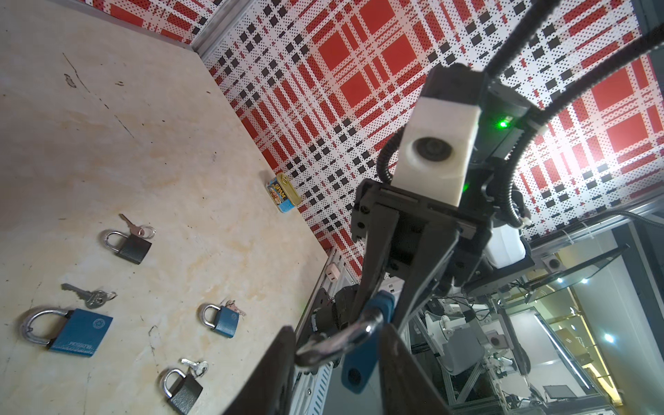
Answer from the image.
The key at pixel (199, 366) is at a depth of 33 centimetres.
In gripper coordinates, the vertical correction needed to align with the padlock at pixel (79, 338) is 13 centimetres down.
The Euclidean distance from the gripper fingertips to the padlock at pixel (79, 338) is 31 centimetres.
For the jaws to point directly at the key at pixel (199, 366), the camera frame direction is down.
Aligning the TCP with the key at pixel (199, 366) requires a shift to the left.
